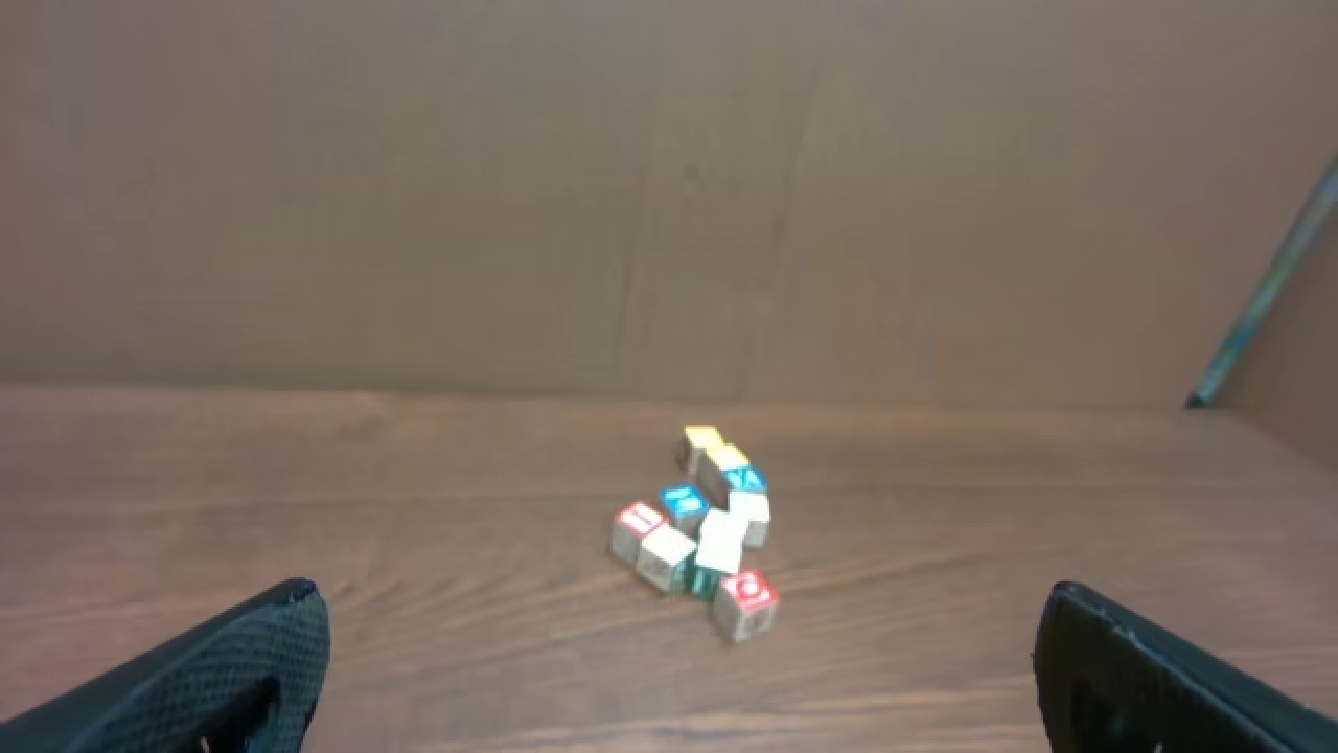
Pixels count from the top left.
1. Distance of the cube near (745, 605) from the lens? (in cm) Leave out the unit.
43.3
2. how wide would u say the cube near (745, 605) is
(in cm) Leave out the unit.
4.5
